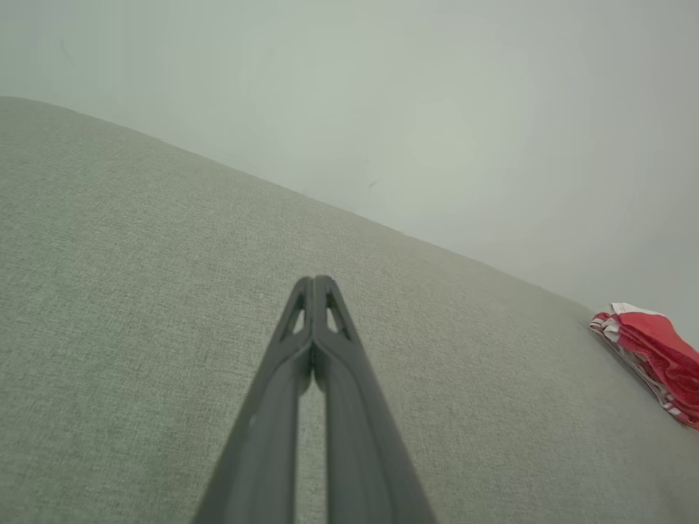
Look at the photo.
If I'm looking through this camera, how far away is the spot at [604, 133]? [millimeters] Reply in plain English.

In camera coordinates, the spot at [604, 133] has a depth of 694mm.

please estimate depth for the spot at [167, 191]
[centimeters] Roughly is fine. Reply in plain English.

The z-distance from the camera to the spot at [167, 191] is 30cm.

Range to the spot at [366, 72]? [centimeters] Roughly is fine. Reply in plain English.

The depth of the spot at [366, 72] is 57cm.

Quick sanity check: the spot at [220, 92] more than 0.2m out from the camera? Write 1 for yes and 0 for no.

1

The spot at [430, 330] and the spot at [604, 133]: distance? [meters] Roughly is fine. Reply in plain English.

From the spot at [430, 330] to the spot at [604, 133] it is 0.63m.

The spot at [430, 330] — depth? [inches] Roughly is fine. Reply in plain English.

The spot at [430, 330] has a depth from the camera of 12in.

